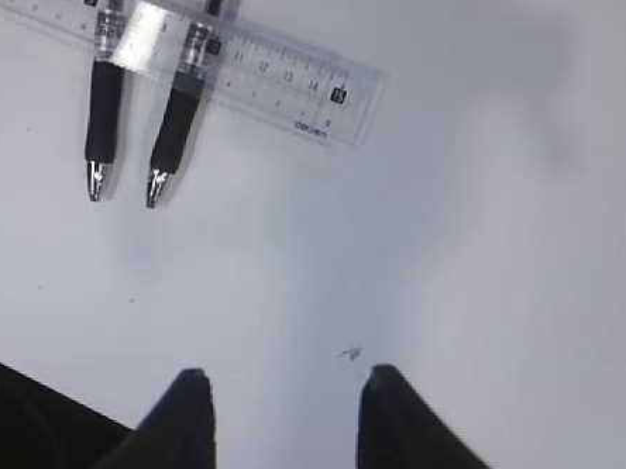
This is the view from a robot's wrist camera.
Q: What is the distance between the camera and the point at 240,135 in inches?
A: 10.8 inches
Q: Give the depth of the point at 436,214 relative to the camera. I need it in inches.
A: 10.6 inches
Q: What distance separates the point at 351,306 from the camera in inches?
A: 10.9 inches
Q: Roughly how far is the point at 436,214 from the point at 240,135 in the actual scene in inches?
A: 3.3 inches
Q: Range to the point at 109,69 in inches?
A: 10.5 inches
